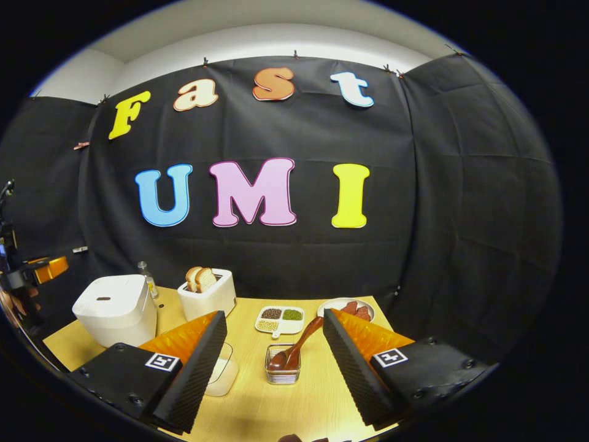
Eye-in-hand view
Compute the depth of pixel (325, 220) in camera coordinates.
0.802 m or so.

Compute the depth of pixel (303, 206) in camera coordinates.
0.794 m or so.

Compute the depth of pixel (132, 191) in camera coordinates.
0.684 m or so.

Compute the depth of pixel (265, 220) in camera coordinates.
0.800 m or so.

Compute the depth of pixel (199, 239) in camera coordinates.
0.797 m or so.

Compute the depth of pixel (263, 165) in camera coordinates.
0.768 m or so.

